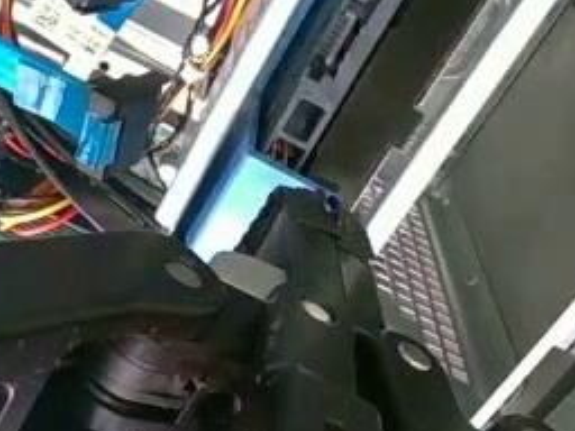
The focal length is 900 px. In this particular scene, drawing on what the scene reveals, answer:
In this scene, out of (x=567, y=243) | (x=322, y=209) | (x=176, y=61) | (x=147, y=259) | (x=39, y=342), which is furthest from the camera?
(x=176, y=61)

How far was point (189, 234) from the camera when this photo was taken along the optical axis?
18.9 cm

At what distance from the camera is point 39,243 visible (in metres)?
0.101

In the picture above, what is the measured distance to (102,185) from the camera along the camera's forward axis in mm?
258

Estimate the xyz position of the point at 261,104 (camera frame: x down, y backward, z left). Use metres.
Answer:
(-0.022, -0.182, 0.005)

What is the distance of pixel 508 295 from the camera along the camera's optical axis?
0.252 meters

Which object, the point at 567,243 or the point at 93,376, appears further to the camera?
the point at 567,243

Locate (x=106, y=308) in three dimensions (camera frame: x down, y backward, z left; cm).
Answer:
(1.0, -9.8, 2.0)

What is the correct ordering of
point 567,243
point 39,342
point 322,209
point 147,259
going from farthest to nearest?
point 567,243 > point 322,209 > point 147,259 > point 39,342

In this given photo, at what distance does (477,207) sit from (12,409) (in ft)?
0.746

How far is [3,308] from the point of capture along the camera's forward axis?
88 millimetres

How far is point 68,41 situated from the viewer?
265mm

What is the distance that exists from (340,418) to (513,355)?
0.510ft

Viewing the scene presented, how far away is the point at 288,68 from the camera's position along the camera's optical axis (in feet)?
0.586

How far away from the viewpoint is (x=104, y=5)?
0.143m

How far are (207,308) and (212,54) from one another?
151 mm

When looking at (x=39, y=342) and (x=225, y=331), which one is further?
(x=225, y=331)

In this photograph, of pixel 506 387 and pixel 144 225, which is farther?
pixel 144 225

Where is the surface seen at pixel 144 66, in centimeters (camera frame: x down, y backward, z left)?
(-5.3, -32.1, 5.1)

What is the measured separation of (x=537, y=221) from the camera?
0.838ft

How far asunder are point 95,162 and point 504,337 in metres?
0.145

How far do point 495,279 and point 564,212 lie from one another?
3.1 centimetres

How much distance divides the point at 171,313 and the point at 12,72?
0.067 metres
